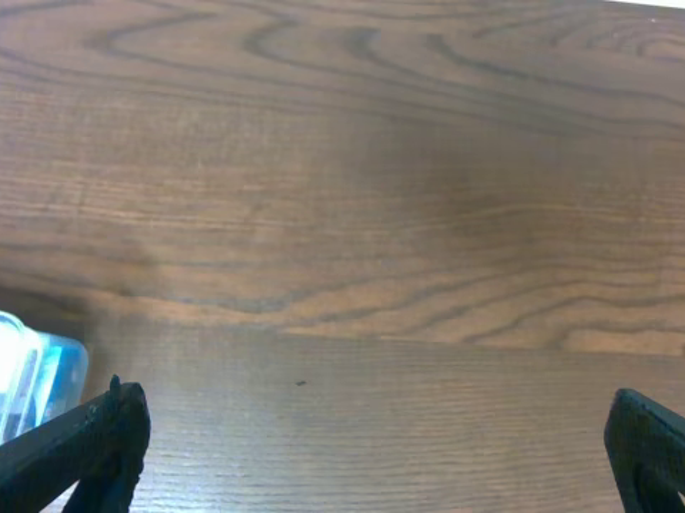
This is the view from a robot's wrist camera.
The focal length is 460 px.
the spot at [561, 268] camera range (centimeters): 37.0
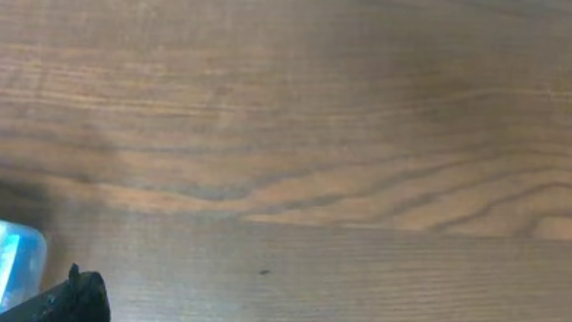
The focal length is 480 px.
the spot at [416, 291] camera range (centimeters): 34.4
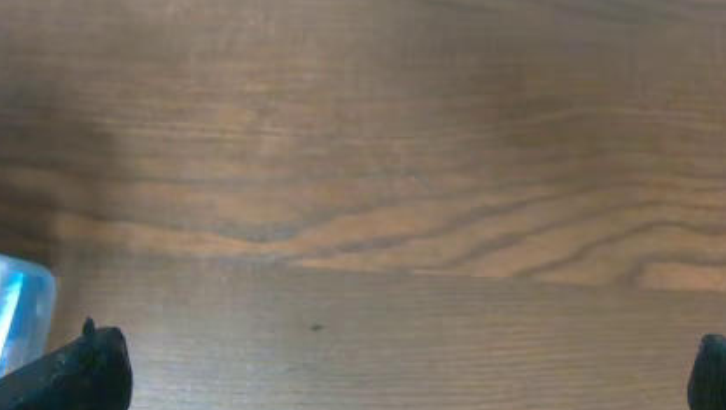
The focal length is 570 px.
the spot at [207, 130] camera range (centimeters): 38.2
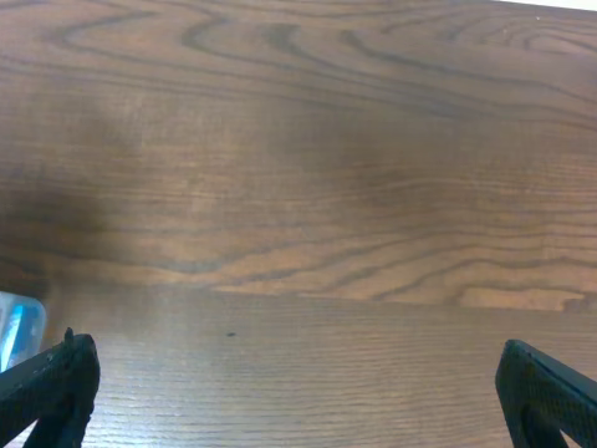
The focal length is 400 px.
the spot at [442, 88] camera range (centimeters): 42.5
